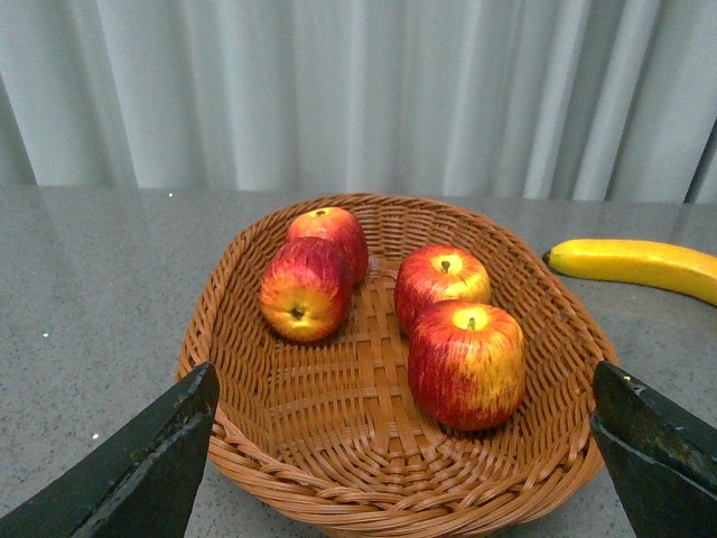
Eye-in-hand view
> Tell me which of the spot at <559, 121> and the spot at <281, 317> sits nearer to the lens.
The spot at <281, 317> is closer to the camera.
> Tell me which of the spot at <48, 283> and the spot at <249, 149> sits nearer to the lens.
The spot at <48, 283> is closer to the camera.
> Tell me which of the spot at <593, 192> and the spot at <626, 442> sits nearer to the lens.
The spot at <626, 442> is closer to the camera.
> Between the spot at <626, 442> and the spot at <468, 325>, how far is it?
~0.159 meters
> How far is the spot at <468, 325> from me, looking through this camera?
Depth: 0.244 meters.
